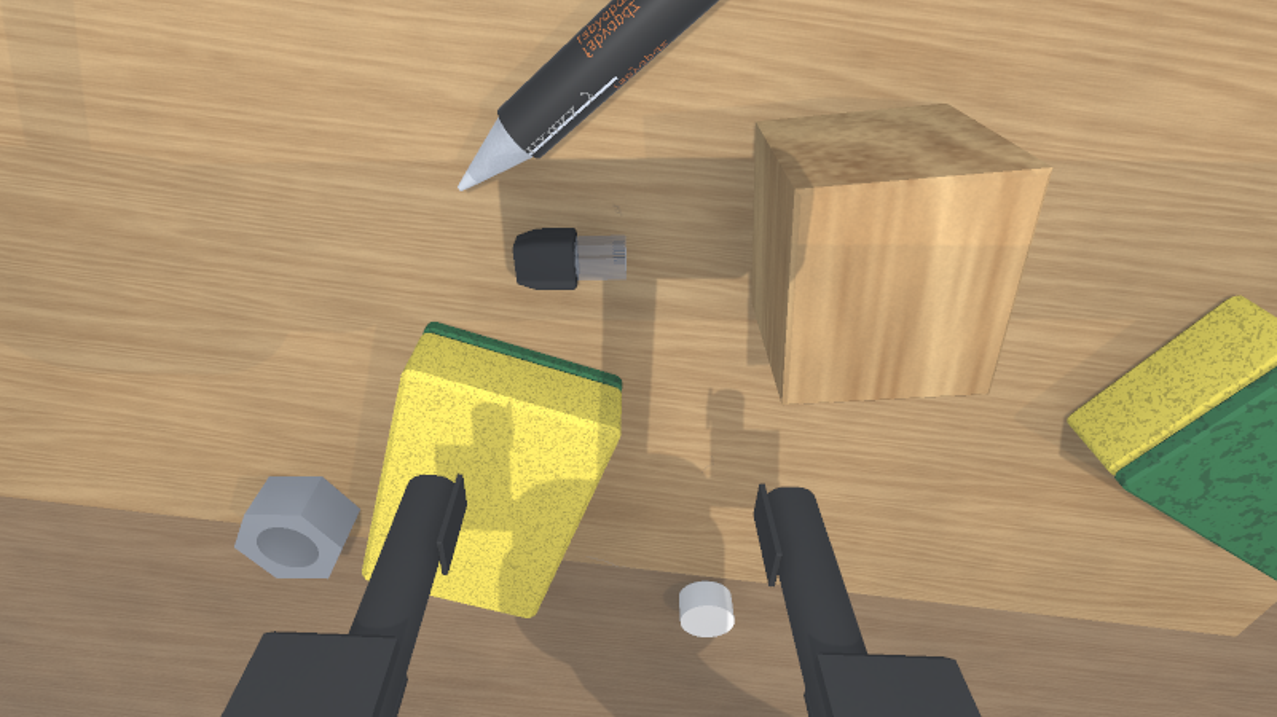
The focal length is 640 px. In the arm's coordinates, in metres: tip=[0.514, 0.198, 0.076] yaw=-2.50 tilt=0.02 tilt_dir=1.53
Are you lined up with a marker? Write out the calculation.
Marker: at (608, 54)
Going straight down, the gripper lands at: (619, 286)
Offset right in the image ~ -0.005 m
Offset up in the image ~ 0.072 m
Image right, in the arm's axes = (cos(yaw), sin(yaw)) = (cos(-2.50), sin(-2.50)) = (-0.801, -0.598)
Image up, in the arm's axes = (-sin(yaw), cos(yaw)) = (0.598, -0.801)
Move = offset right * image right + offset up * image up = -0.005 * (-0.801, -0.598) + 0.072 * (0.598, -0.801) = (0.047, -0.055) m
Goal = tip + move = (0.514, 0.198) + (0.047, -0.055) = (0.561, 0.143) m
Distance to move = sqrt(0.047**2 + (-0.055)**2) = 0.072 m
Lined up (within 0.02 m)? 0.072 >= 0.02, so no
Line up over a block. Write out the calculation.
Block: at (888, 250)
Going straight down, the gripper lands at: (619, 286)
Offset right in the image ~ 0.057 m
Offset up in the image ~ 0.041 m
Image right, in the arm's axes = (cos(yaw), sin(yaw)) = (cos(-2.50), sin(-2.50)) = (-0.801, -0.598)
Image up, in the arm's axes = (-sin(yaw), cos(yaw)) = (0.598, -0.801)
Move = offset right * image right + offset up * image up = 0.057 * (-0.801, -0.598) + 0.041 * (0.598, -0.801) = (-0.021, -0.067) m
Goal = tip + move = (0.514, 0.198) + (-0.021, -0.067) = (0.493, 0.131) m
Distance to move = sqrt((-0.021)**2 + (-0.067)**2) = 0.070 m
Lined up before moving (within 0.02 m)? 0.070 >= 0.02, so no
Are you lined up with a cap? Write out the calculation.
Cap: at (707, 609)
Going straight down, the gripper lands at: (619, 286)
Offset right in the image ~ 0.043 m
Offset up in the image ~ -0.152 m
Image right, in the arm's axes = (cos(yaw), sin(yaw)) = (cos(-2.50), sin(-2.50)) = (-0.801, -0.598)
Image up, in the arm's axes = (-sin(yaw), cos(yaw)) = (0.598, -0.801)
Move = offset right * image right + offset up * image up = 0.043 * (-0.801, -0.598) + (-0.152) * (0.598, -0.801) = (-0.125, 0.096) m
Goal = tip + move = (0.514, 0.198) + (-0.125, 0.096) = (0.389, 0.294) m
Distance to move = sqrt((-0.125)**2 + 0.096**2) = 0.158 m
Lined up (within 0.02 m)? 0.158 >= 0.02, so no
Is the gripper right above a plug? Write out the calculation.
Plug: at (566, 258)
Going straight down, the gripper lands at: (619, 286)
Offset right in the image ~ -0.016 m
Offset up in the image ~ 0.016 m
Image right, in the arm's axes = (cos(yaw), sin(yaw)) = (cos(-2.50), sin(-2.50)) = (-0.801, -0.598)
Image up, in the arm's axes = (-sin(yaw), cos(yaw)) = (0.598, -0.801)
Move = offset right * image right + offset up * image up = -0.016 * (-0.801, -0.598) + 0.016 * (0.598, -0.801) = (0.022, -0.003) m
Goal = tip + move = (0.514, 0.198) + (0.022, -0.003) = (0.536, 0.195) m
Distance to move = sqrt(0.022**2 + (-0.003)**2) = 0.022 m
Lined up (within 0.02 m)? 0.022 >= 0.02, so no
